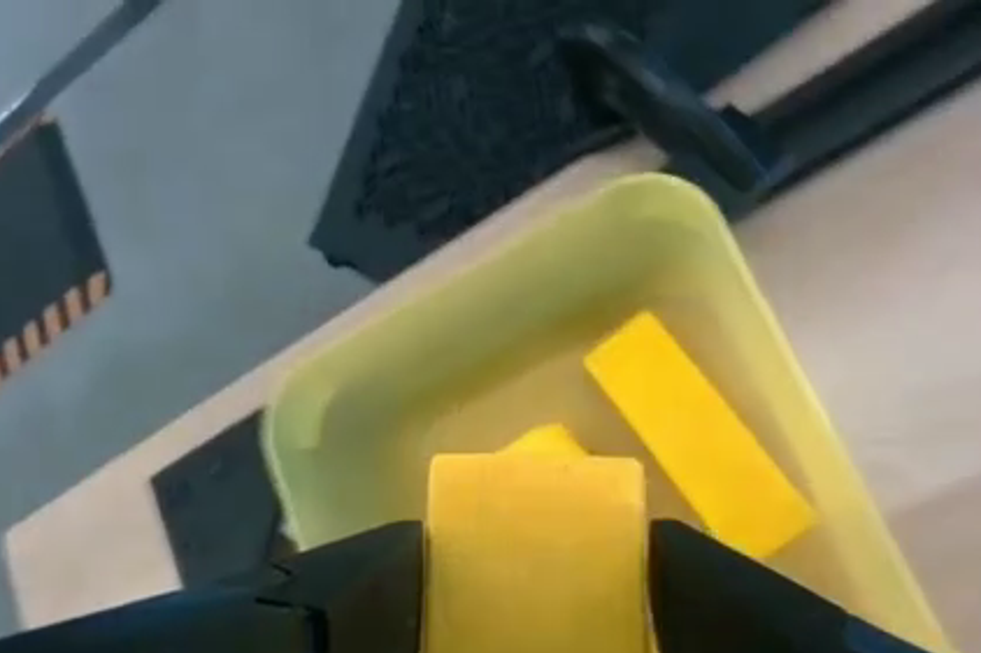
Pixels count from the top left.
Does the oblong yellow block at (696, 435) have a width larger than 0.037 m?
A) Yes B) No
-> B
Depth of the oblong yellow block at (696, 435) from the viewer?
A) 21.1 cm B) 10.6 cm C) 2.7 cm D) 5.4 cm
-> A
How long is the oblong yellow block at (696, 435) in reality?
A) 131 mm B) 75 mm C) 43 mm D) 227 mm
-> B
